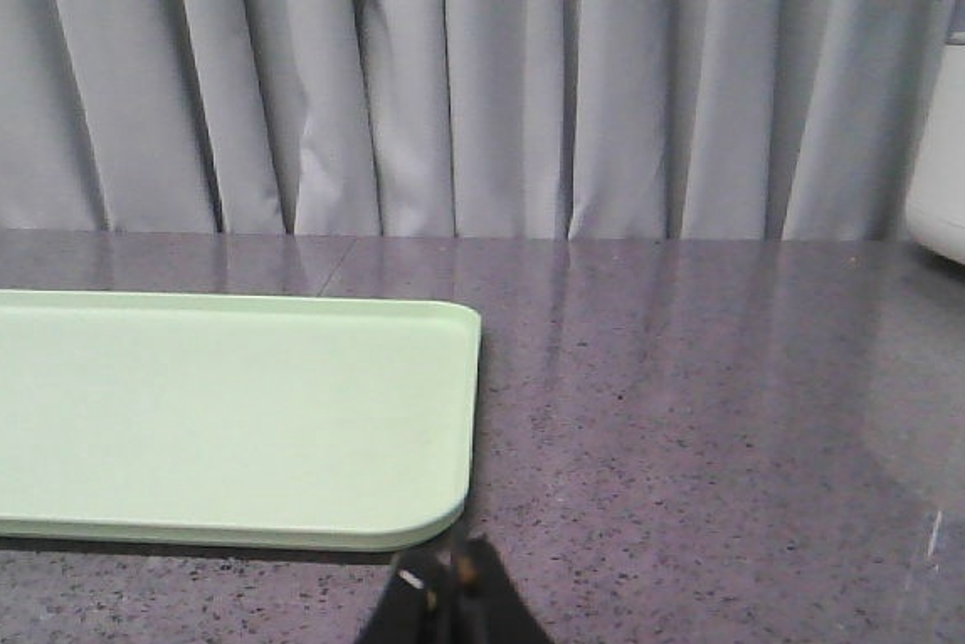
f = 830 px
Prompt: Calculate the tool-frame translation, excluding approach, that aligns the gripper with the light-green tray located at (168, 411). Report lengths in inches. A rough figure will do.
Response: 5 inches to the left; 3 inches down.

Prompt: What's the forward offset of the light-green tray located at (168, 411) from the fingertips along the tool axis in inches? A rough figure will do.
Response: 11 inches.

